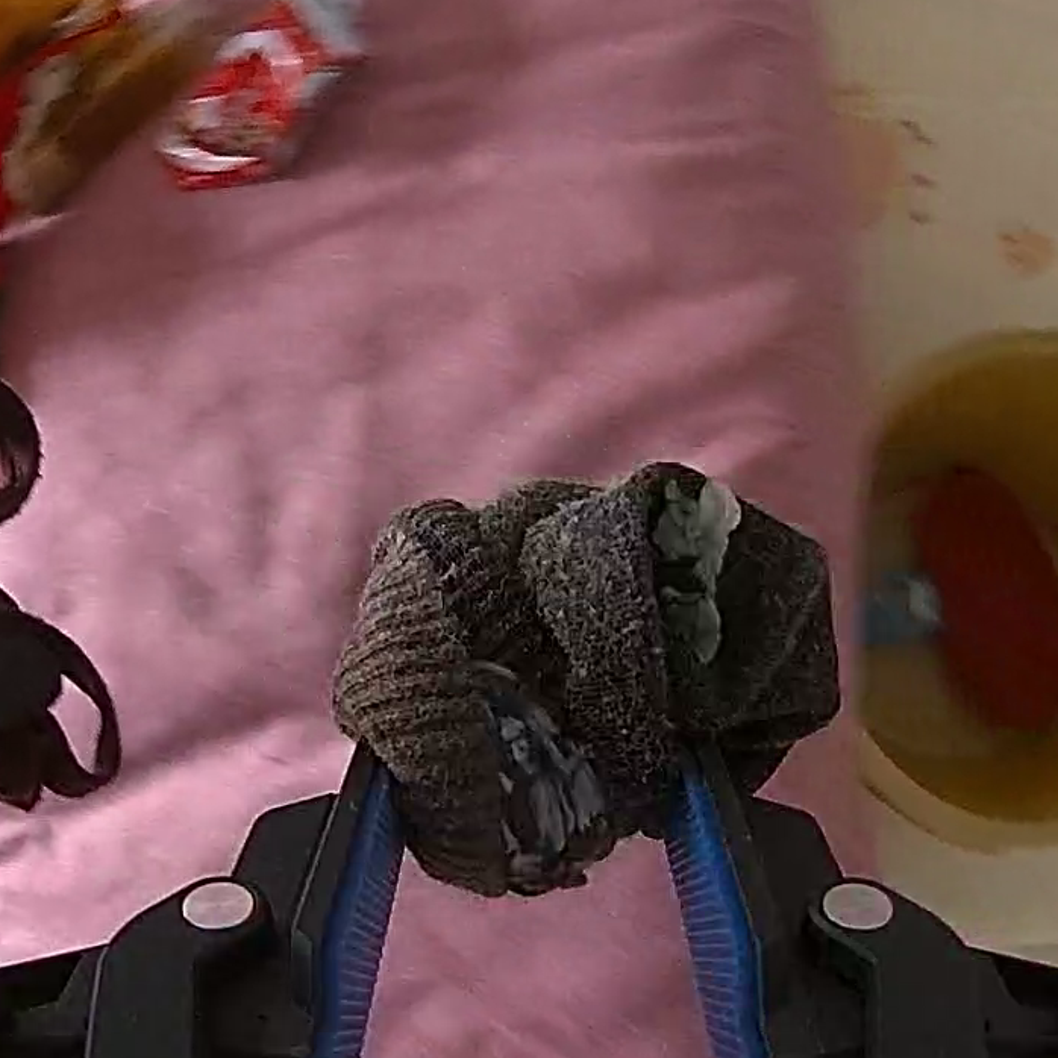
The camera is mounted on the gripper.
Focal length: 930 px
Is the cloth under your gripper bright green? No, the cloth under my gripper is pink.
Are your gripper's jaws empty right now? No, there is a dark knitted bundle between them.
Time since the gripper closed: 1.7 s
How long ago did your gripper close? My gripper closed 1.7 seconds ago.
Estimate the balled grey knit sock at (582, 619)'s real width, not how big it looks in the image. 2.5 in, roughly.
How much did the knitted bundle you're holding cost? I can't tell from a photo.
